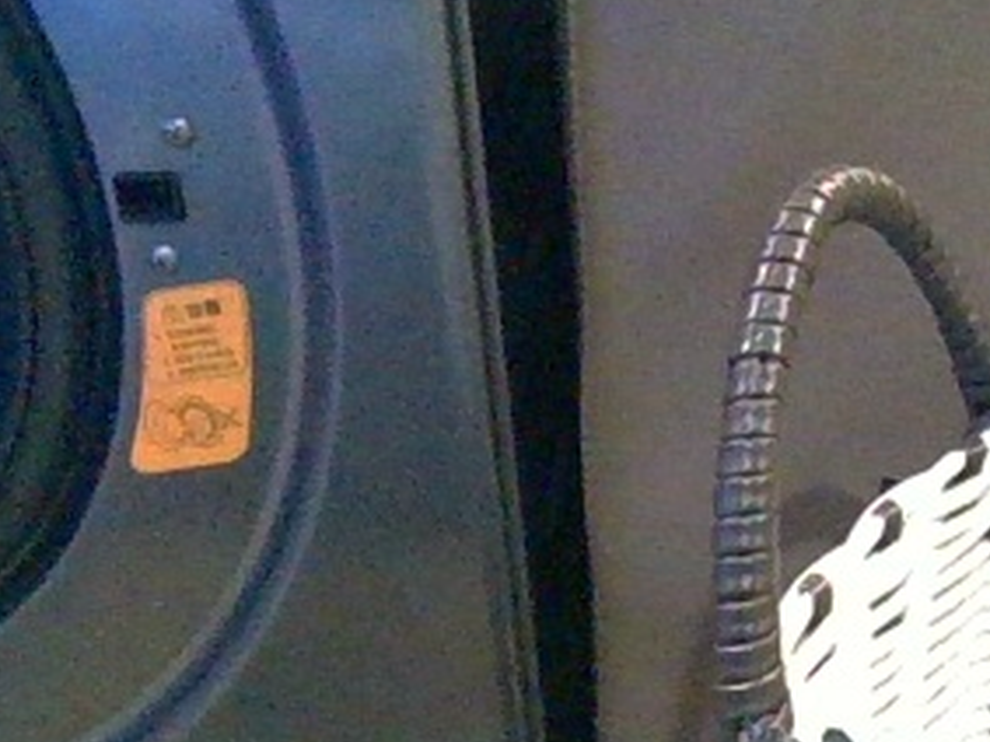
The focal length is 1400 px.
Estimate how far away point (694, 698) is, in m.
0.505
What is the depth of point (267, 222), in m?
0.391
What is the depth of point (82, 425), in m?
0.429
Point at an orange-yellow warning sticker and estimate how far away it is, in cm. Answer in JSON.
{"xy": [190, 425], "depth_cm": 42.6}
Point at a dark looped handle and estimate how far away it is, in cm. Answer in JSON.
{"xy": [837, 197], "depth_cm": 27.0}
